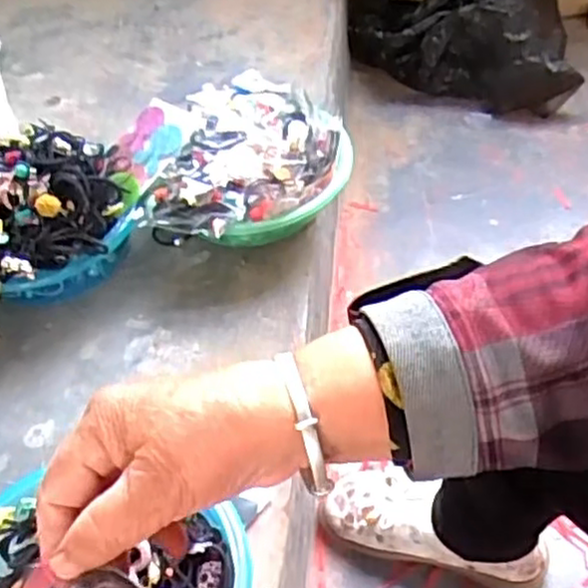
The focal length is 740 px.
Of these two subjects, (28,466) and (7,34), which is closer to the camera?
(28,466)

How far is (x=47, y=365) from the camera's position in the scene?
77.4cm

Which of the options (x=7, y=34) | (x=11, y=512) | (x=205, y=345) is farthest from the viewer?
(x=7, y=34)

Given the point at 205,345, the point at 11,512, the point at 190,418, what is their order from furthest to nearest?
1. the point at 205,345
2. the point at 11,512
3. the point at 190,418

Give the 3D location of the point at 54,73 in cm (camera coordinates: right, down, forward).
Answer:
(-37.3, -34.5, 117.8)

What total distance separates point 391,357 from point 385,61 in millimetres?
1150

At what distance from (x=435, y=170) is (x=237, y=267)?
520 mm

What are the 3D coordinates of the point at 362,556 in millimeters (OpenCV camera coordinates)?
(74, 282, 783)

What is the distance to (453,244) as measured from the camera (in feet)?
3.614

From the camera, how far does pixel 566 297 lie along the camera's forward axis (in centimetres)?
30.3

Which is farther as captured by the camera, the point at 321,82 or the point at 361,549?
the point at 321,82

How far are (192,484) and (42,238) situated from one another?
0.513 metres

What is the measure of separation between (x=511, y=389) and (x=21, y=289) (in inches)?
23.23

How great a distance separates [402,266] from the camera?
1.078m

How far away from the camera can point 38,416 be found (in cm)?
73.2

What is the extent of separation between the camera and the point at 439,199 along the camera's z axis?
3.844 ft

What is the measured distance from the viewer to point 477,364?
0.295 meters

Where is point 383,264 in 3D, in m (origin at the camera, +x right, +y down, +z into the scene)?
(0.132, -0.043, 1.076)

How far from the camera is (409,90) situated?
53.96 inches

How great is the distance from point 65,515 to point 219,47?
39.32 inches

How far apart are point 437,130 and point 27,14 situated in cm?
73.7

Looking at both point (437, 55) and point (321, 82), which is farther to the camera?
point (437, 55)

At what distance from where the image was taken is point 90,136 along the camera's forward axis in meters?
1.063
